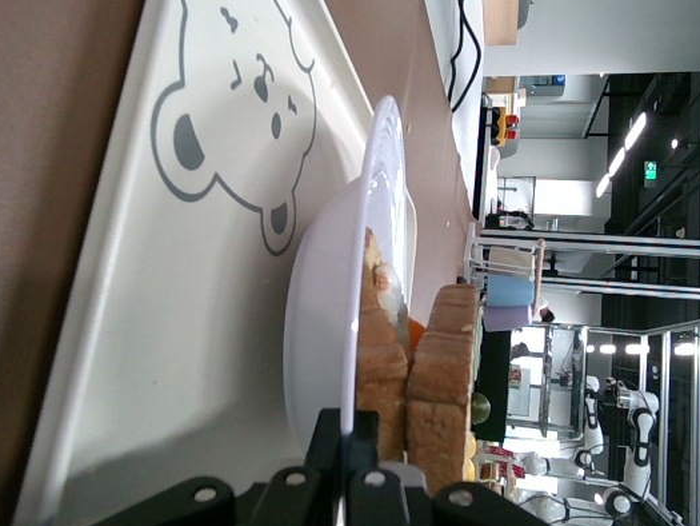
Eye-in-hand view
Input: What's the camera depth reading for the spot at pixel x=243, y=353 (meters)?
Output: From where the picture was taken, the spot at pixel x=243, y=353 is about 0.205 m away.
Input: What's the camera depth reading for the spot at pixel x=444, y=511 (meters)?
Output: From where the picture was taken, the spot at pixel x=444, y=511 is about 0.106 m away.
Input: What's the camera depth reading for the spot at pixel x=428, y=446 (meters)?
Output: From where the picture was taken, the spot at pixel x=428, y=446 is about 0.171 m away.
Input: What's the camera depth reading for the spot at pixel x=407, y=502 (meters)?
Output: From where the picture was taken, the spot at pixel x=407, y=502 is about 0.116 m away.
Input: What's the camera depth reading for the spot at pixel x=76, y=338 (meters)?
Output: From where the picture was taken, the spot at pixel x=76, y=338 is about 0.122 m away.
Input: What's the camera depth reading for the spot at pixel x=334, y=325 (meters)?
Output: From where the picture was taken, the spot at pixel x=334, y=325 is about 0.166 m away.
